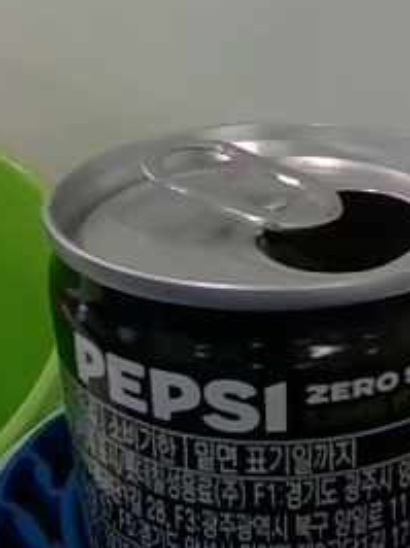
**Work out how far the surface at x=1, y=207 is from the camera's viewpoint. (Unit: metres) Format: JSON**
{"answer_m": 0.286}

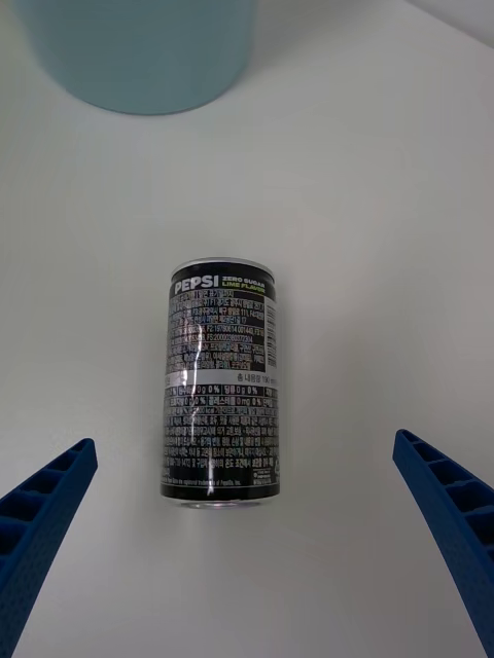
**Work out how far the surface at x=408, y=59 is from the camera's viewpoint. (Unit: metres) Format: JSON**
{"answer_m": 0.296}

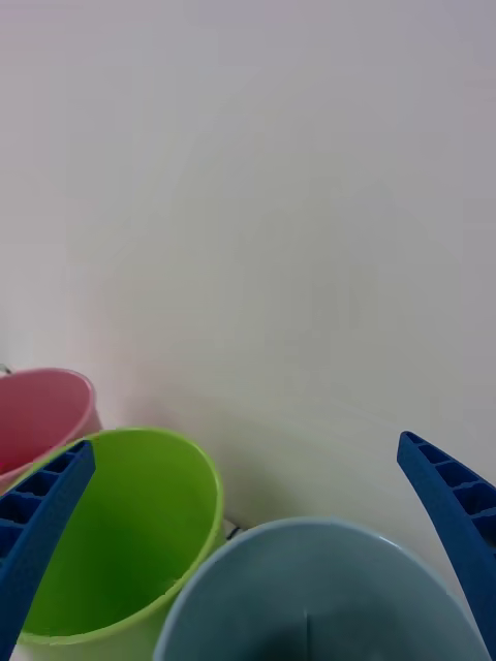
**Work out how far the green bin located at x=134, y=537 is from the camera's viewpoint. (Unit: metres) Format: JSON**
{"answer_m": 0.396}

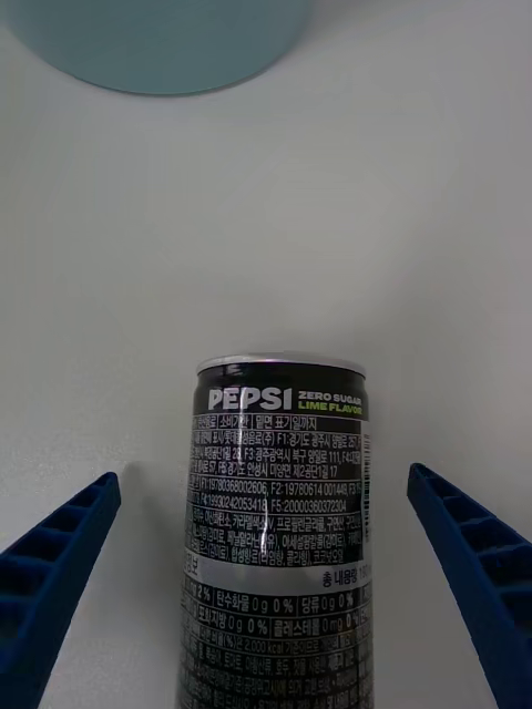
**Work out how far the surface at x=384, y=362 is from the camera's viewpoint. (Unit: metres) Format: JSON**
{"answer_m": 0.167}

